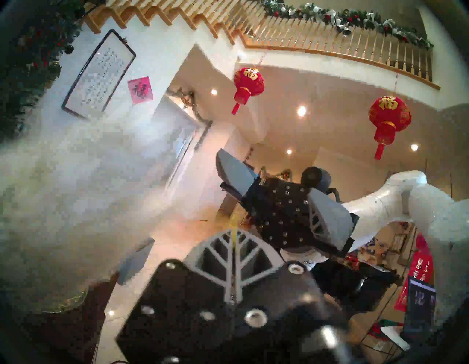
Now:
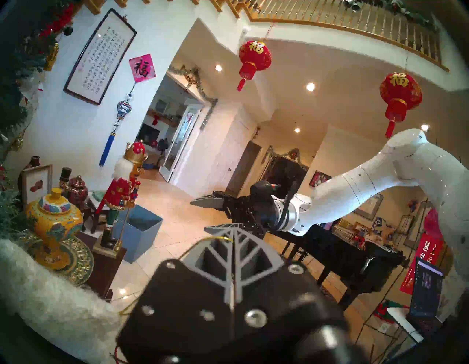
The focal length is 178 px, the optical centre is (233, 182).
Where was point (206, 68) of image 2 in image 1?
[202, 91]
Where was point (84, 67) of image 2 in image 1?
[83, 85]
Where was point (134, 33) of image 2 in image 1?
[133, 55]
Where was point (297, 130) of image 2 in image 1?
[288, 151]
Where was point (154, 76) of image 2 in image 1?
[151, 98]
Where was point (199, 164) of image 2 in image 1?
[193, 184]
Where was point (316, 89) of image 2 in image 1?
[307, 112]
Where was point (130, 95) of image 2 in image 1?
[127, 116]
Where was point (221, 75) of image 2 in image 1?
[216, 99]
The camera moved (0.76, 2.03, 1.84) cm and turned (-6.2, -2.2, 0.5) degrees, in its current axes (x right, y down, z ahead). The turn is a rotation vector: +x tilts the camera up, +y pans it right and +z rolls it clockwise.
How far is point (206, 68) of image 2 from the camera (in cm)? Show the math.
In image 1: (202, 91)
Lens distortion: too large to triangulate
Estimated depth: about 296.8 cm
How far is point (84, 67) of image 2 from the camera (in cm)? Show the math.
In image 1: (83, 85)
Lens distortion: too large to triangulate
Estimated depth: about 101.9 cm
